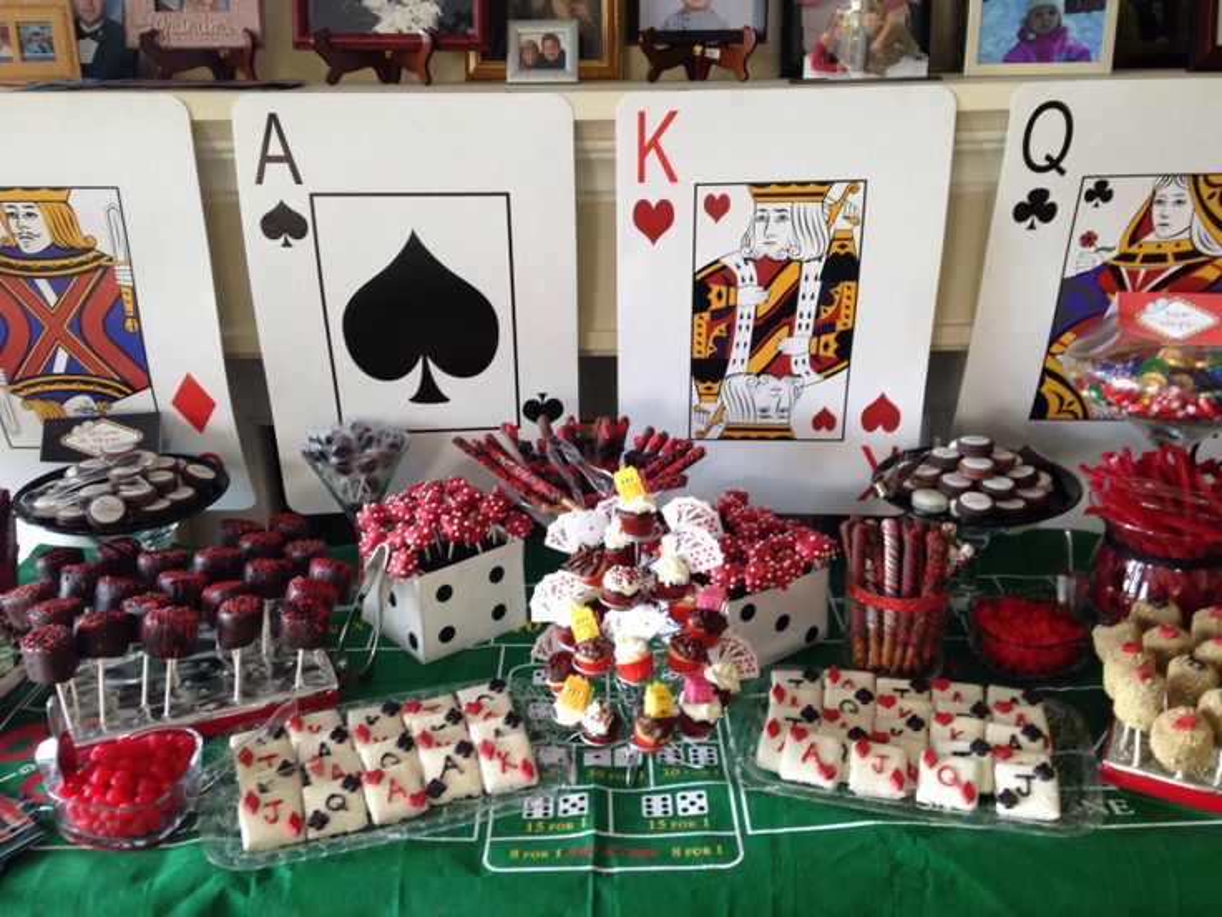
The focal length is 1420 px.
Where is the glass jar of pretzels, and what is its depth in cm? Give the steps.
Pixel: (897, 593)
Edge pixels: (895, 675), (900, 519)
Size in pixels = sqrt((900 - 895)**2 + (675 - 519)**2) = 156 px
True size ~ 17.0 cm
Depth = focal length * true size / size in pixels = 1420 * 17.0 / 156 = 154.7 cm
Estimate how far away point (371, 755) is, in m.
1.448
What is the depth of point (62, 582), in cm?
156.9
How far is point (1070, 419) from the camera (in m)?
1.825
